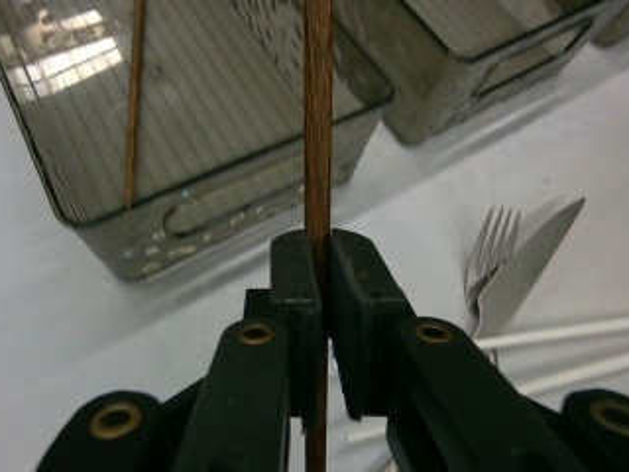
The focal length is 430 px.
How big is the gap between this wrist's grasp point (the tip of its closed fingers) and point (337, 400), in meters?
0.127

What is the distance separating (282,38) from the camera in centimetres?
26.6

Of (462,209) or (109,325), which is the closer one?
(109,325)

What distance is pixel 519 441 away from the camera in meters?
0.050

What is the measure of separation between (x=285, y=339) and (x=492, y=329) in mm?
198

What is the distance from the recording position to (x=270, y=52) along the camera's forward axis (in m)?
0.289

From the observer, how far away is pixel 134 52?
271 mm

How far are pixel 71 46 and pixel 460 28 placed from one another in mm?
279

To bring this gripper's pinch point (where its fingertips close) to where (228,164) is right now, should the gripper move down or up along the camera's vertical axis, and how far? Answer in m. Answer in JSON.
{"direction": "up", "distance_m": 0.037}

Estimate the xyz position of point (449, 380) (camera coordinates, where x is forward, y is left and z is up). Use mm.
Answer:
(61, -19, -20)

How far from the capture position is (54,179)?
0.170 m

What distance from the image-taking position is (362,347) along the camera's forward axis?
0.249ft

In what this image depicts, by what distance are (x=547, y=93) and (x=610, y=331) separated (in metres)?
0.168

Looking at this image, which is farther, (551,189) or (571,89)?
(571,89)

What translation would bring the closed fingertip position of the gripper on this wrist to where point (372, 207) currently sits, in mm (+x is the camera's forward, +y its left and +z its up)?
(147, -33, 25)

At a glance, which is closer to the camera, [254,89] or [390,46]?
[390,46]

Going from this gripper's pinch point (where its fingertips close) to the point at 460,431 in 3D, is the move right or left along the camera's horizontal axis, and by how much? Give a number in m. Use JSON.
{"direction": "right", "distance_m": 0.016}

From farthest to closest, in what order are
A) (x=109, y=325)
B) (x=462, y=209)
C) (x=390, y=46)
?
(x=462, y=209)
(x=390, y=46)
(x=109, y=325)

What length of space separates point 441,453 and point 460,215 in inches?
8.91

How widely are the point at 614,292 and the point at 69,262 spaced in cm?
31.1

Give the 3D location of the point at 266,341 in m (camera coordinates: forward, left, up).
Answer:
(0.067, 0.008, -0.017)

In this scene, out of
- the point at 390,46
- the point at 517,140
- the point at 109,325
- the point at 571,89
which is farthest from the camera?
the point at 571,89

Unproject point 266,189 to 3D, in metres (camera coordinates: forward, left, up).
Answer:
(0.207, 0.024, 0.022)

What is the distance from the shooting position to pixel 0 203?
0.228 meters

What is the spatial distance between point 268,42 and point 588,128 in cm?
22.9

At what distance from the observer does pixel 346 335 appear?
83 millimetres

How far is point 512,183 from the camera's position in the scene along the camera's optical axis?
0.925ft
